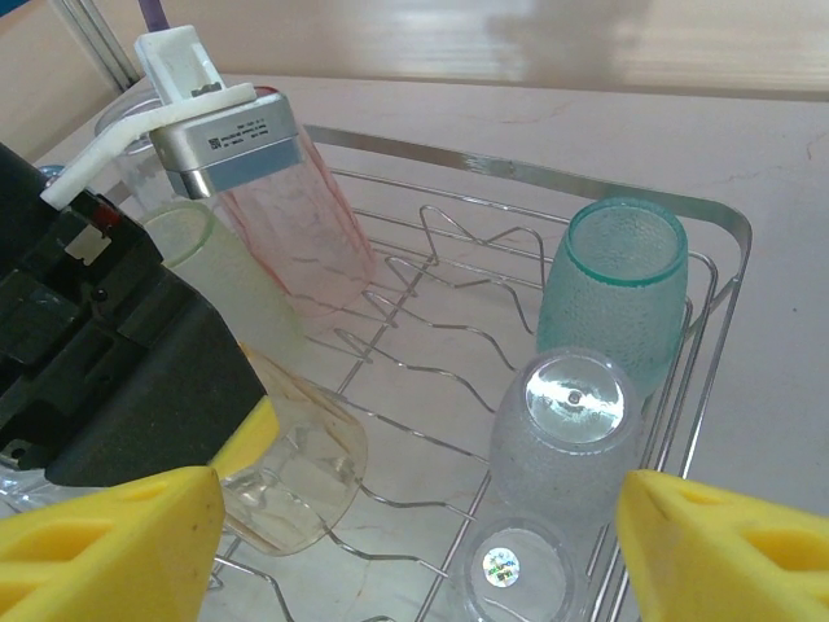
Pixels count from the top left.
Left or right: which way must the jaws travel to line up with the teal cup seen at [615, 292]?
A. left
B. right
B
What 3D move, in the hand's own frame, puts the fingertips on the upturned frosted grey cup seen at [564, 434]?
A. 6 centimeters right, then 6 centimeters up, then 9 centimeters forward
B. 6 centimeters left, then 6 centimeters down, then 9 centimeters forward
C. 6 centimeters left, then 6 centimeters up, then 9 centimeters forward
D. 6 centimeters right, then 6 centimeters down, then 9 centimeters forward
D
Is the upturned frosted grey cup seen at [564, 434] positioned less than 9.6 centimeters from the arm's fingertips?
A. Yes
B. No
B
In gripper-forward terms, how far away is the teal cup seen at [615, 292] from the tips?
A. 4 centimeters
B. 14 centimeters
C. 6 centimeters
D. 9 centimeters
B
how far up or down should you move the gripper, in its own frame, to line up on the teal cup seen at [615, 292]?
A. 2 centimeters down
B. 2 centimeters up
A
